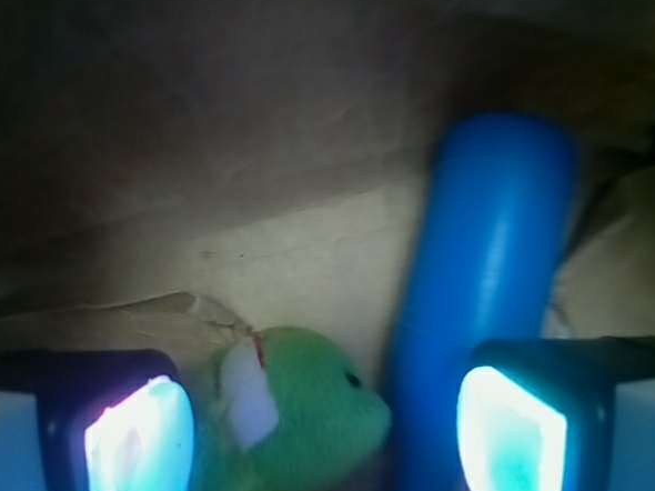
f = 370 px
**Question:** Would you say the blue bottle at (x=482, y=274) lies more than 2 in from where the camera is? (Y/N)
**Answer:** Y

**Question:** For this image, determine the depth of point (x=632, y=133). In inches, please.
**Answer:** Looks like 4.4 in.

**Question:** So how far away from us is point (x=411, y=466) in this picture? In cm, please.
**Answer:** The camera is 8.5 cm from point (x=411, y=466).

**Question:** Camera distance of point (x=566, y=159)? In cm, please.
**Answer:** Its depth is about 9.0 cm.

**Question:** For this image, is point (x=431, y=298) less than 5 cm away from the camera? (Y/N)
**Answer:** N

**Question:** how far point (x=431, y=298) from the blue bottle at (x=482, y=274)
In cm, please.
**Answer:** Roughly 1.3 cm.

